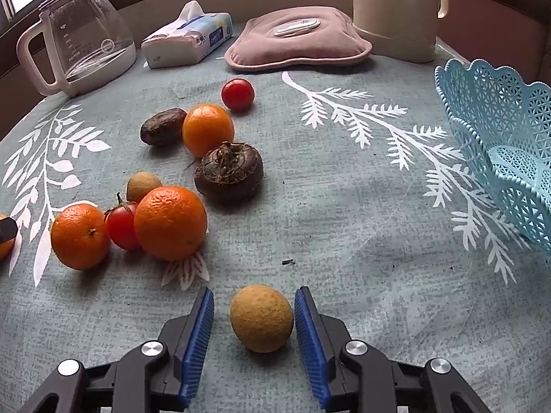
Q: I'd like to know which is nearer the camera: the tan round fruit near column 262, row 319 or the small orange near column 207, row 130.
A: Closer: the tan round fruit
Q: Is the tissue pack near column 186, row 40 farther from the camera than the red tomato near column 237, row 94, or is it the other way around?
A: Probably the tissue pack.
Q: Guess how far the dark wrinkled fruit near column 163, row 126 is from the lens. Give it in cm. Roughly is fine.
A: Roughly 21 cm.
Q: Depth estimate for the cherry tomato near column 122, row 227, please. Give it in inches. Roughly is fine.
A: That's 6 in.
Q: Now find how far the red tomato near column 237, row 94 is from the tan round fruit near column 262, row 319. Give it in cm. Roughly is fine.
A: Straight line: 19 cm.
